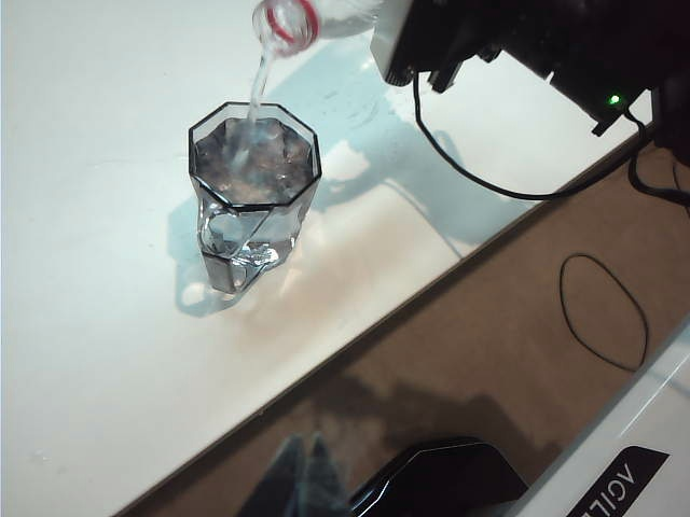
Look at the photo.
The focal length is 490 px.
Tell me whether pixel 511,470 is closer to the camera than pixel 37,68.
=> Nope.
What is the distance between the camera and pixel 555,271?
=> Approximately 46.0 in.
How far is pixel 513,28 from me, looking through this camera?
=> 11.5 in, roughly.
How far are pixel 37,68 and pixel 111,425 from each other?
=> Roughly 12.1 in in a straight line.
Let me check the distance from pixel 555,271 to pixel 268,331.
=> It comes to 38.5 in.
